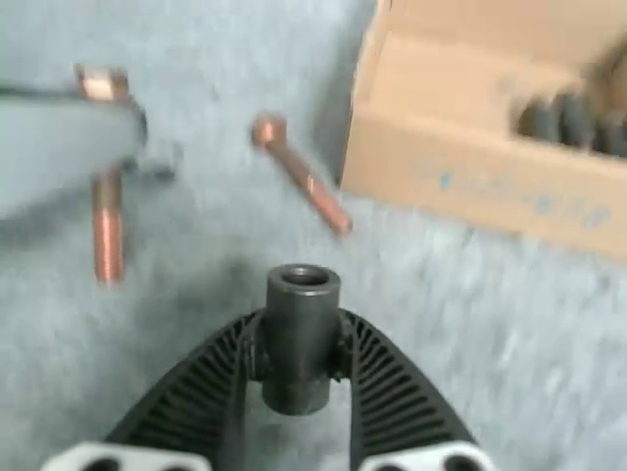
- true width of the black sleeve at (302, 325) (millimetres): 21
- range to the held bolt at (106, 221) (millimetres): 157
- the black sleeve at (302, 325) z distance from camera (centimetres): 10.6
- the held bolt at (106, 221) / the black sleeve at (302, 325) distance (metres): 0.093
